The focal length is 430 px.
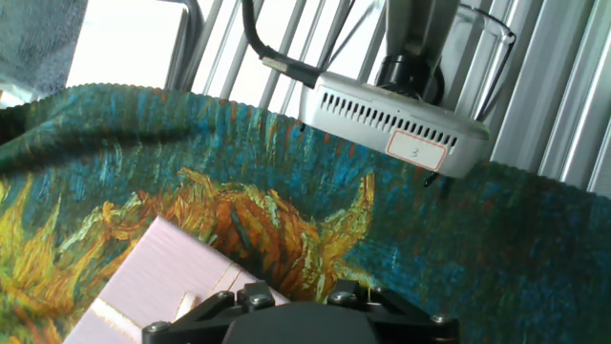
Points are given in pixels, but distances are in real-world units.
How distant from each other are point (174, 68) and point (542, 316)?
382 mm

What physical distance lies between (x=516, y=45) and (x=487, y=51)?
0.023 meters

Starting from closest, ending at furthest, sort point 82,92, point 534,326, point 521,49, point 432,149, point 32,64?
point 432,149, point 534,326, point 521,49, point 82,92, point 32,64

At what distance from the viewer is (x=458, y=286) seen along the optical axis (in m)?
0.357

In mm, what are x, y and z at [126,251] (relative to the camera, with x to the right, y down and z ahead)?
(-171, 79, 408)

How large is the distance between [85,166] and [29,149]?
0.049m

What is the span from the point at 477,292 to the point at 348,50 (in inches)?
9.31

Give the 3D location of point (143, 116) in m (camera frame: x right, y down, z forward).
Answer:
(-0.149, -0.047, 0.393)

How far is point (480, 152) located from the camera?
19.3cm

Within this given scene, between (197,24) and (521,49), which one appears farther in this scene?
(197,24)

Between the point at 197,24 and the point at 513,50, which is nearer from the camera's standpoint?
the point at 513,50

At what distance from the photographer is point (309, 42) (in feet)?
1.318

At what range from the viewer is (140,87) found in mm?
390

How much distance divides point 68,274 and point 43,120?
150mm

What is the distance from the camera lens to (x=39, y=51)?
428 millimetres

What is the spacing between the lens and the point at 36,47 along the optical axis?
427 mm

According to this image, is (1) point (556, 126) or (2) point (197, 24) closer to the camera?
(1) point (556, 126)

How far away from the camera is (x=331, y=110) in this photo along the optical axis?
20.0 centimetres

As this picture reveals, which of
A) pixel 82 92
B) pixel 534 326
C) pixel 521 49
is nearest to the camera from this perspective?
pixel 534 326

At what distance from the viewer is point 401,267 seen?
0.367 meters

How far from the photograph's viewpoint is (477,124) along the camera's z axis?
0.193 m

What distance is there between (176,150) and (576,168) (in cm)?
34.9

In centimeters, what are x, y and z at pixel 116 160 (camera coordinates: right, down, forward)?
(-18.5, -0.7, 42.0)
